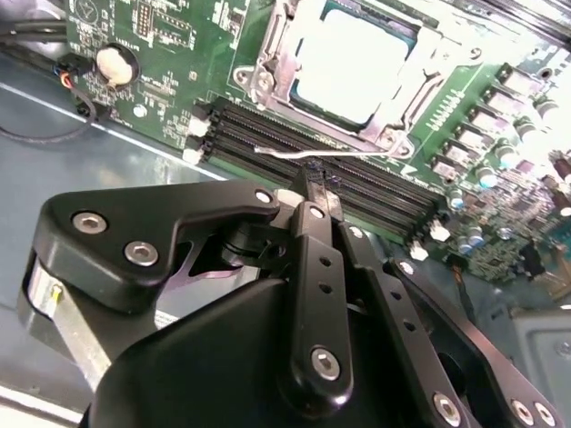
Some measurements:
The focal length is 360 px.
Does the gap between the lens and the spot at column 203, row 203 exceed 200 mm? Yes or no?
no
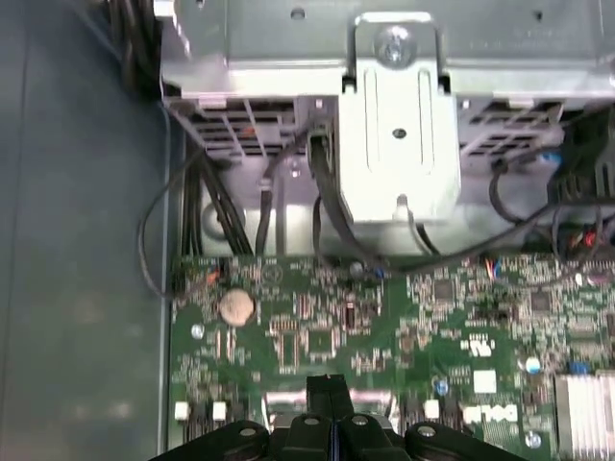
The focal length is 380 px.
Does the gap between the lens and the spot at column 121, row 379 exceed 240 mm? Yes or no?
no
